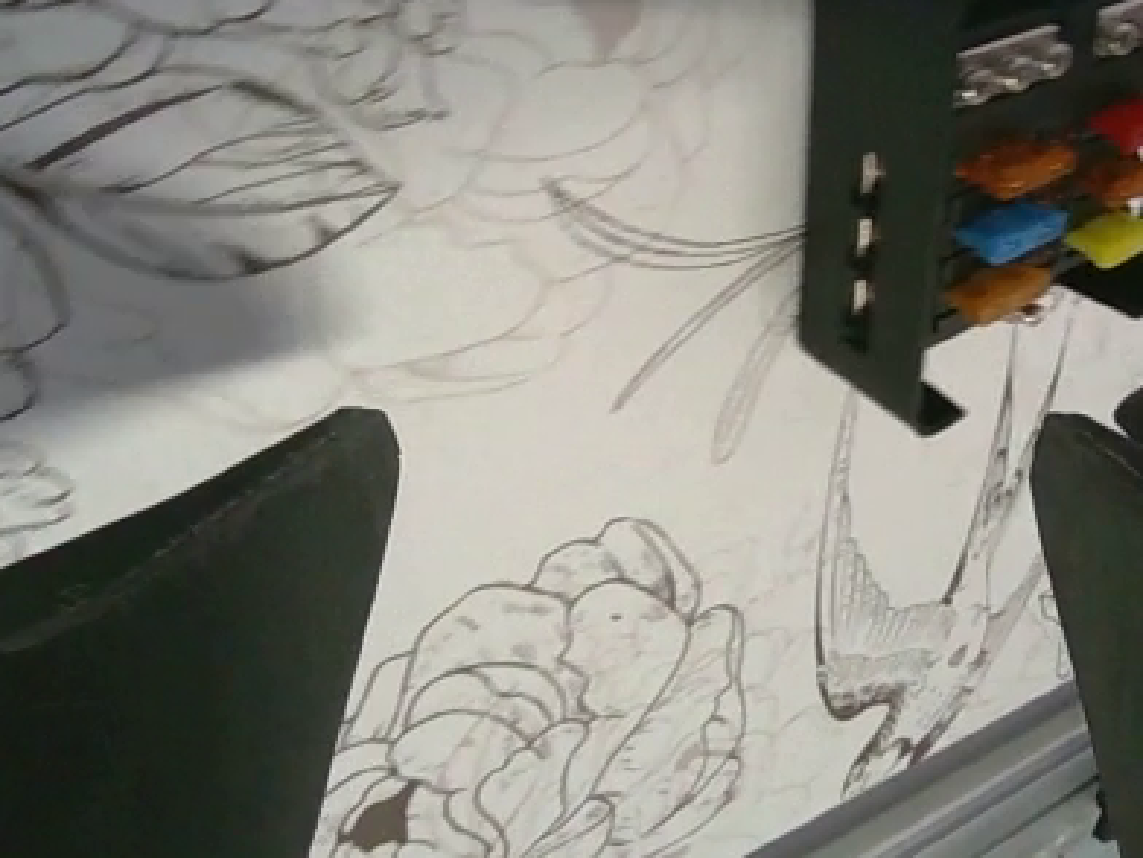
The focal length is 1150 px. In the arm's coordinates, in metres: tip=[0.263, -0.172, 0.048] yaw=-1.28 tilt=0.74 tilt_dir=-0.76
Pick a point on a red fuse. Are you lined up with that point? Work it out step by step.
Red fuse: pixel (1135, 124)
Where the gripper would land if lowered vertically: (510, 298)
Error right in the image ~ 0.113 m
Error up in the image ~ 0.011 m
Image right, in the arm's axes = (cos(yaw), sin(yaw)) = (cos(-1.28), sin(-1.28)) = (0.287, -0.958)
Image up, in the arm's axes = (-sin(yaw), cos(yaw)) = (0.958, 0.287)
Move = error right * image right + error up * image up = 0.113 * (0.287, -0.958) + 0.011 * (0.958, 0.287) = (0.043, -0.105) m
New position = tip + move = (0.263, -0.172) + (0.043, -0.105) = (0.306, -0.277) m
Length of the move = sqrt(0.043**2 + (-0.105)**2) = 0.113 m
Lined up (within 0.02 m)? 0.113 >= 0.02, so no
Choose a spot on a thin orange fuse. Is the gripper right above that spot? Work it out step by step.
Thin orange fuse: pixel (1019, 167)
Where the gripper would land if lowered vertically: (510, 298)
Error right in the image ~ 0.082 m
Error up in the image ~ 0.010 m
Image right, in the arm's axes = (cos(yaw), sin(yaw)) = (cos(-1.28), sin(-1.28)) = (0.287, -0.958)
Image up, in the arm's axes = (-sin(yaw), cos(yaw)) = (0.958, 0.287)
Move = error right * image right + error up * image up = 0.082 * (0.287, -0.958) + 0.010 * (0.958, 0.287) = (0.033, -0.076) m
New position = tip + move = (0.263, -0.172) + (0.033, -0.076) = (0.296, -0.248) m
Length of the move = sqrt(0.033**2 + (-0.076)**2) = 0.083 m
Lined up (within 0.02 m)? 0.083 >= 0.02, so no
